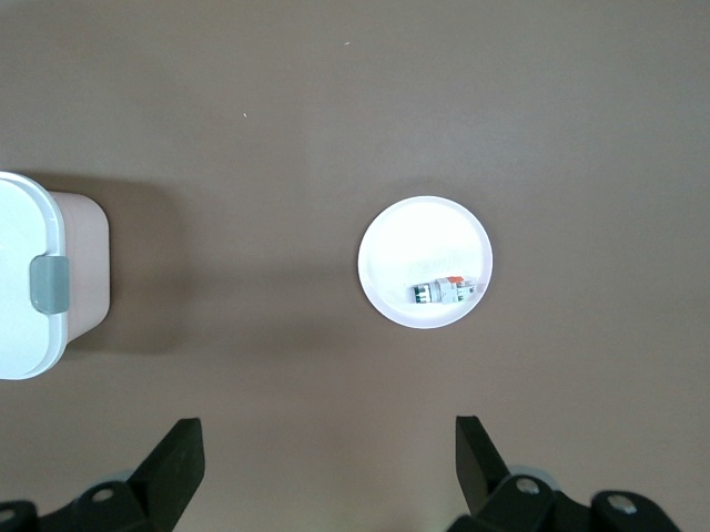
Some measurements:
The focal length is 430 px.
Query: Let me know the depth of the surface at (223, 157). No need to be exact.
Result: The surface at (223, 157) sits about 596 mm away.
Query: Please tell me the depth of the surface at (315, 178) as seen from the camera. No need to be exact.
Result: I'd say 595 mm.
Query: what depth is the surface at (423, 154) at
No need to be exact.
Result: Somewhere near 585 mm.
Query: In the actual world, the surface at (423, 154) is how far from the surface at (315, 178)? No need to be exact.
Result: Looks like 151 mm.
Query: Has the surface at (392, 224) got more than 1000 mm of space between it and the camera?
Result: no
